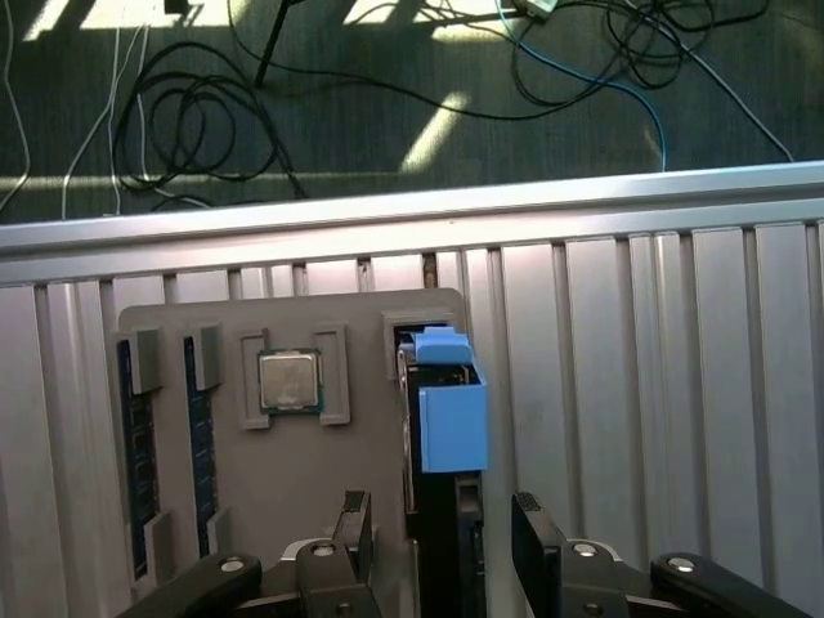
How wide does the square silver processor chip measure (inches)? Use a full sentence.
To grasp the square silver processor chip, the gripper must open about 1.3 inches.
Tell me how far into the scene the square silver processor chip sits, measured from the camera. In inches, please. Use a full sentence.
The camera's distance to the square silver processor chip comes out to 11.5 inches.
